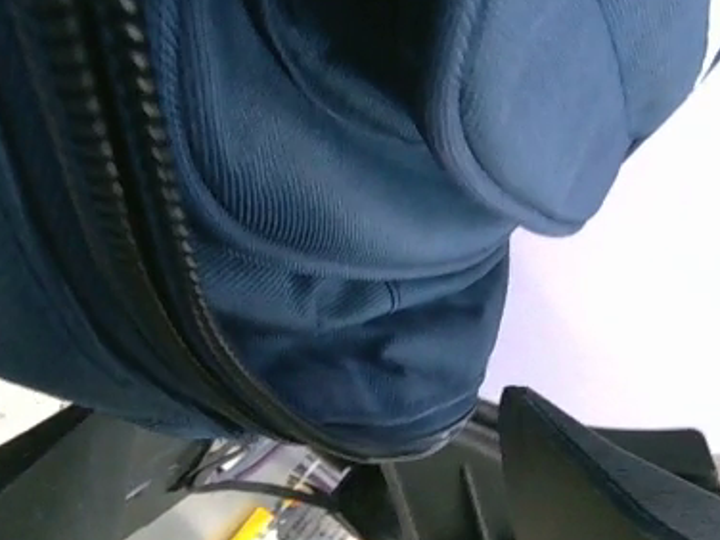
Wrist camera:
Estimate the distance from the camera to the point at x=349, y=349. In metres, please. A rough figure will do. About 0.12 meters.
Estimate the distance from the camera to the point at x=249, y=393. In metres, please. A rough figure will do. About 0.10 meters.
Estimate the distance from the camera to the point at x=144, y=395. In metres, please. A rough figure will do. About 0.10 meters.
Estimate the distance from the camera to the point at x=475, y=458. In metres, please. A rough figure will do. About 0.23 meters.
